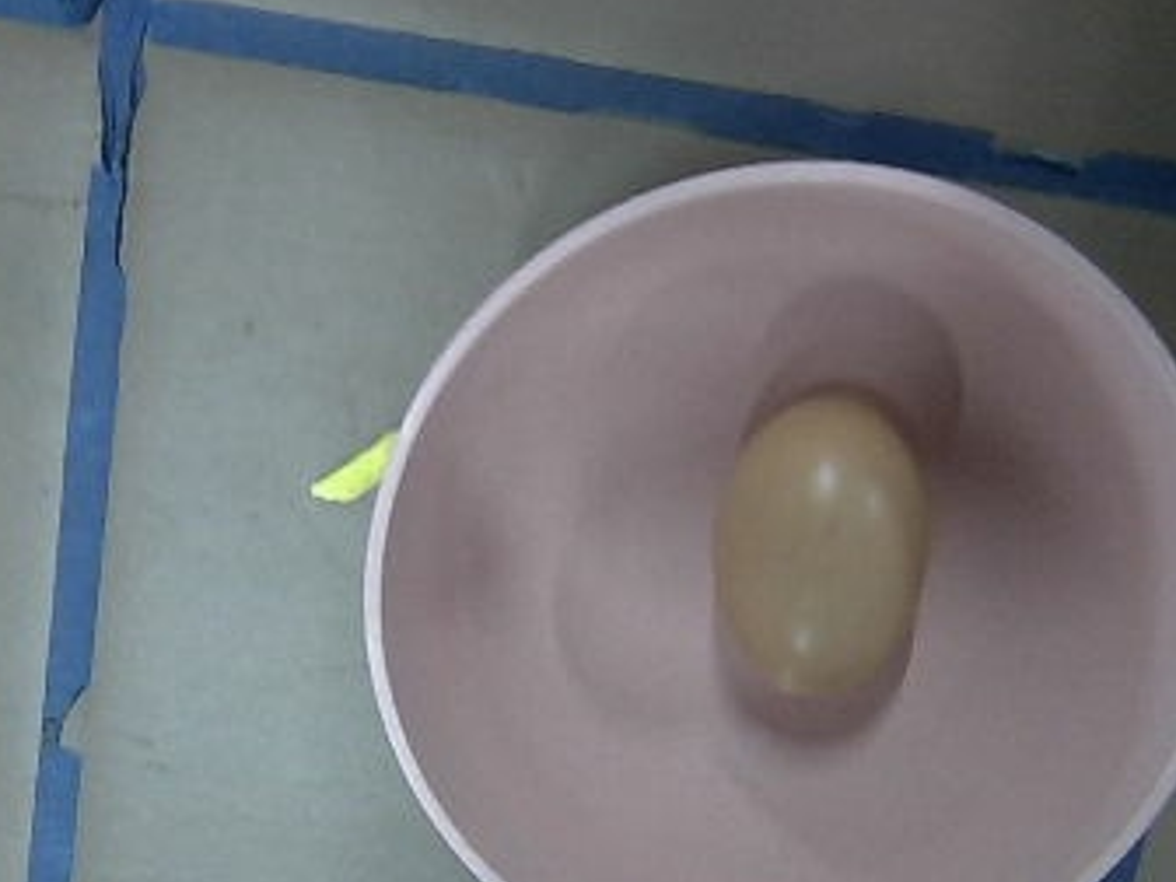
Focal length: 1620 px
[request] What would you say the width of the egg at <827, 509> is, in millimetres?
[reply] 40
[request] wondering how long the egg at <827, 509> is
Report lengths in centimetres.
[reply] 5.8
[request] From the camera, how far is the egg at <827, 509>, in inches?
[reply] 12.2
